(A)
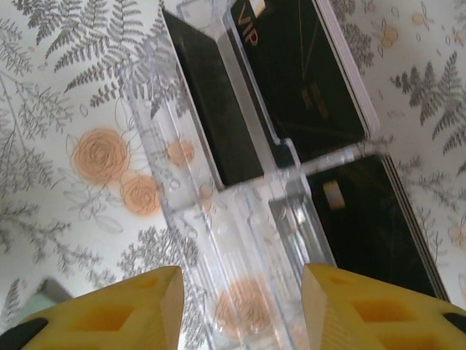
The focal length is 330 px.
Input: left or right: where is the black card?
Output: right
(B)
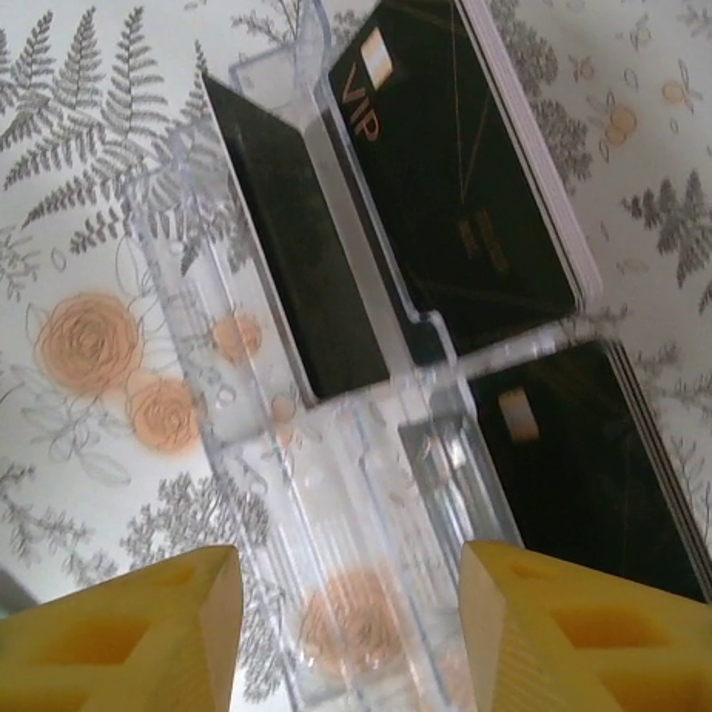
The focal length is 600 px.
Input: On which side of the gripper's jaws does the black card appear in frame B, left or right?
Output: right
